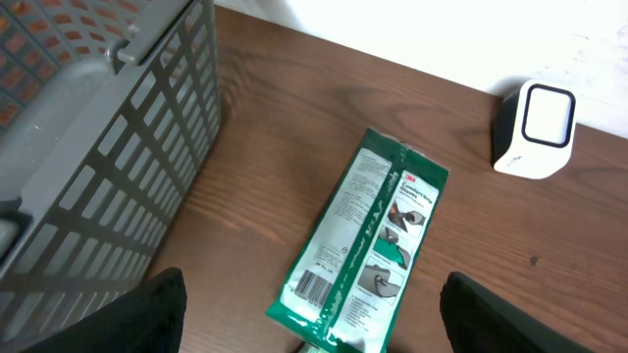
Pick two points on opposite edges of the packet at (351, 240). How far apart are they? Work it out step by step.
Actual span: about 13.2 cm
Edge pixels: (318, 222), (410, 273)
Span in pixels = sqrt((410 - 318)^2 + (273 - 222)^2) = 105 px
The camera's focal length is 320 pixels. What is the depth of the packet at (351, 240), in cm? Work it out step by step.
Depth = focal length * actual span / span in pixels = 320 * 13.2 / 105 = 40.2 cm
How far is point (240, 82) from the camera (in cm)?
49.2
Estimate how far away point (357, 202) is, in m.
0.422
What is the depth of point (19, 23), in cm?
36.4
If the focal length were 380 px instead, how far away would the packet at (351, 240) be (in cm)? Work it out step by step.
Depth = focal length * actual span / span in pixels = 380 * 13.2 / 105 = 47.8 cm
